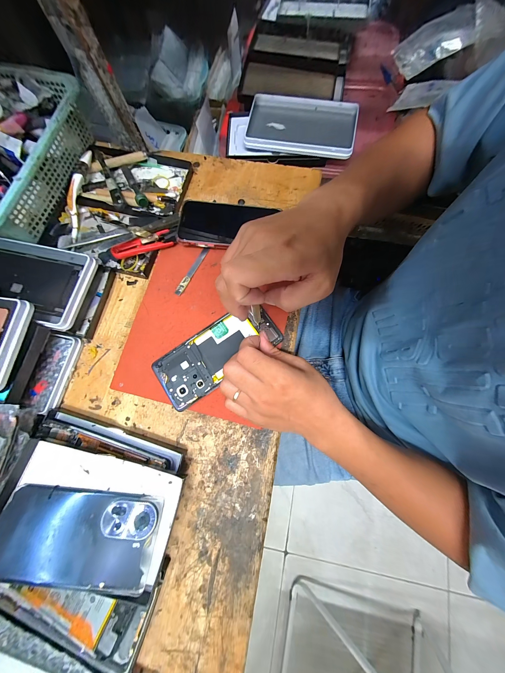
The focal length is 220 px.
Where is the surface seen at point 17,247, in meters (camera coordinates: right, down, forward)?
(-0.309, -0.117, 0.286)

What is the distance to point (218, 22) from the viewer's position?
0.545 meters

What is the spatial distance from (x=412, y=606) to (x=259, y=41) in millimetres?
1611

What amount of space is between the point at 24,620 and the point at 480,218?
1.893 ft

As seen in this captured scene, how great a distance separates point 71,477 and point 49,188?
0.384 meters

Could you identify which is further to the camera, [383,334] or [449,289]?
[383,334]

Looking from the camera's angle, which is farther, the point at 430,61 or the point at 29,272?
the point at 430,61

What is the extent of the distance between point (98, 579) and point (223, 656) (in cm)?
14.8

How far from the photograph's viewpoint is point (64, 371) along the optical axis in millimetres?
275

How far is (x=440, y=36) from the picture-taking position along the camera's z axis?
1.237 feet

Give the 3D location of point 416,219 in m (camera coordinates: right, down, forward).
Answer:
(0.348, -0.249, 0.461)

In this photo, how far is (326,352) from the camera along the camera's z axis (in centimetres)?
42.9

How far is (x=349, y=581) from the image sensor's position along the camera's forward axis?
777 millimetres

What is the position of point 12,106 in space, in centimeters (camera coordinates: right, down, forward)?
(-33.8, -32.5, 30.6)

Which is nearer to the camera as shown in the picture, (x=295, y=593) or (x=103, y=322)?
(x=103, y=322)

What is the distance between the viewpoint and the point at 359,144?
398 millimetres

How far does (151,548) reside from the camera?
0.211 metres

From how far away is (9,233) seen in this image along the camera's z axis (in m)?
0.286

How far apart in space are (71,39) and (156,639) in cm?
63.5

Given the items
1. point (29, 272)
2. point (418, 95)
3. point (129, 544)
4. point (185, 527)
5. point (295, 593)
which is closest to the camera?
point (129, 544)

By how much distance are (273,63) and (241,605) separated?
809 millimetres

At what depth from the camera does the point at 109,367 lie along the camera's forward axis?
28.8cm

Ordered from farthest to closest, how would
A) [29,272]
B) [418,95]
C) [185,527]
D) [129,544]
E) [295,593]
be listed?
1. [295,593]
2. [418,95]
3. [29,272]
4. [185,527]
5. [129,544]
